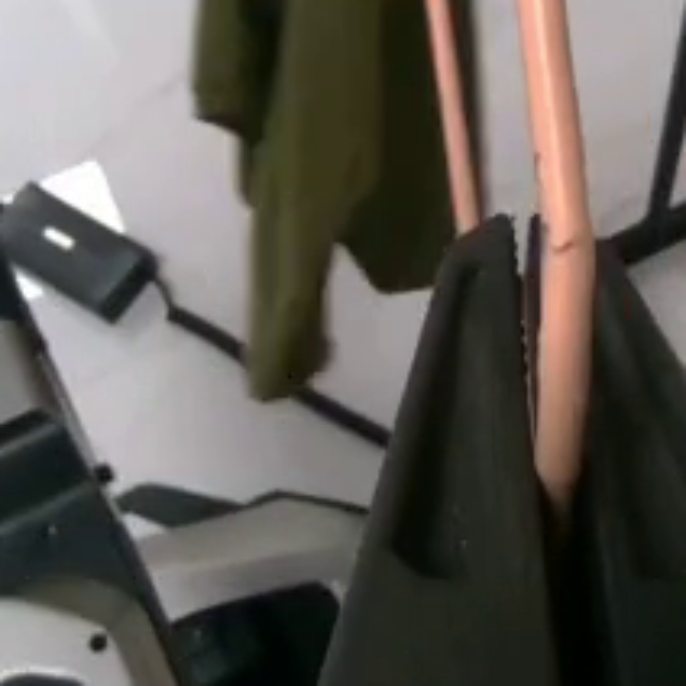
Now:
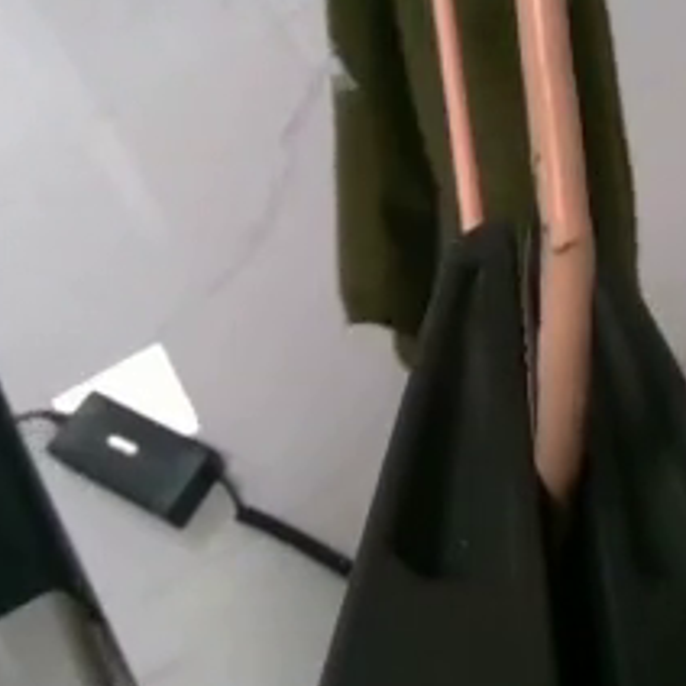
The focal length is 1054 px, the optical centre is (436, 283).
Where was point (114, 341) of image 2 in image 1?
[57, 142]
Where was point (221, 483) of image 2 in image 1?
[154, 284]
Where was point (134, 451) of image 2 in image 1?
[69, 245]
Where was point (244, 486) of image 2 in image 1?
[175, 289]
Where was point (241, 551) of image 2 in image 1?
[169, 349]
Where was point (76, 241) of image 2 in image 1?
[17, 33]
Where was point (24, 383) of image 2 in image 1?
out of view
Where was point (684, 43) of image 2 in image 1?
out of view
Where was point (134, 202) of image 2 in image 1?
out of view
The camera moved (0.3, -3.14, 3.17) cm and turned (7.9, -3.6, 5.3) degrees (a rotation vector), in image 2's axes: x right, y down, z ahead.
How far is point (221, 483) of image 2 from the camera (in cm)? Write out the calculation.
Match in image 1: (154, 284)
Lens distortion: small
With the camera's turn undone = (154, 284) rotated by (-7.9, 3.6, -5.3) degrees = (229, 452)
Disparity in y = 452 − 483 = -31 px
Pixels from centre = 452 − 283 = 169 px
Depth = (focal length × move down − pixels from centre × move ahead) / disparity = (1054 × (-3.14) − 169 × 3.17) / (-31) = (-3309.56 − 535.73) / (-31) = -3845.29 / (-31) = 124.0 cm
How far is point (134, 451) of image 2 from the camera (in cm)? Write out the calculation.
Match in image 1: (69, 245)
Lens distortion: small
With the camera's turn undone = (69, 245) rotated by (-7.9, 3.6, -5.3) degrees = (144, 421)
Disparity in y = 421 − 451 = -30 px
Pixels from centre = 421 − 283 = 138 px
Depth = (focal length × move down − pixels from centre × move ahead) / disparity = (1054 × (-3.14) − 138 × 3.17) / (-30) = (-3309.56 − 437.46) / (-30) = -3747.02 / (-30) = 124.9 cm
